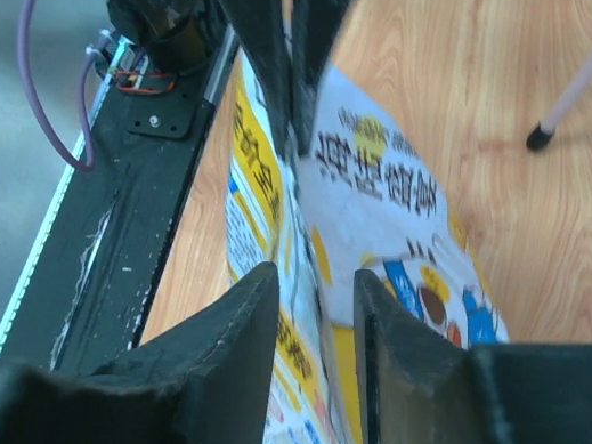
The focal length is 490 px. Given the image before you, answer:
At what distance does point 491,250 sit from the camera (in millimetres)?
427

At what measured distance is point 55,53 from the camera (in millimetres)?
578

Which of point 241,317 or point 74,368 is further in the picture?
point 74,368

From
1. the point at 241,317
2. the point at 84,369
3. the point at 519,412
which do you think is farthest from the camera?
the point at 84,369

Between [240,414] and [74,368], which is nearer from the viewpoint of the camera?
[240,414]

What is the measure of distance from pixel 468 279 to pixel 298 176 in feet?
0.482

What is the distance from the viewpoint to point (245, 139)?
236 millimetres

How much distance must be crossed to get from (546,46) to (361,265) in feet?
1.349

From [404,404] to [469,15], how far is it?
54.7cm

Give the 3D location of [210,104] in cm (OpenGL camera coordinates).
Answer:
(-8.9, 12.4, -52.5)

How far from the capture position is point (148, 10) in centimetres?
42.3

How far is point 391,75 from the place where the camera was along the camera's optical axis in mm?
505

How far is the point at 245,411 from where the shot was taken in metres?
0.113

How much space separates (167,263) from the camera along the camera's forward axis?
18.49 inches

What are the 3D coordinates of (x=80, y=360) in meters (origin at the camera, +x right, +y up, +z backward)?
(-0.190, -0.122, -0.448)

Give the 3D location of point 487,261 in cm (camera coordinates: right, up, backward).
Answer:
(17.1, -3.5, -42.4)

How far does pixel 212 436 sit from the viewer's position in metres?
0.088

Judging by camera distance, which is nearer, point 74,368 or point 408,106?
point 74,368

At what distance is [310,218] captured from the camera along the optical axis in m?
0.205

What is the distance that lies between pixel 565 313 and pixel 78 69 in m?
0.559

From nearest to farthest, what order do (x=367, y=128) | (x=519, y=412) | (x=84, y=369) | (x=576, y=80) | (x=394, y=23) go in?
1. (x=519, y=412)
2. (x=367, y=128)
3. (x=576, y=80)
4. (x=84, y=369)
5. (x=394, y=23)

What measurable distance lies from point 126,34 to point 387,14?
0.898ft

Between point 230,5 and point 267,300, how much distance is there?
82 mm
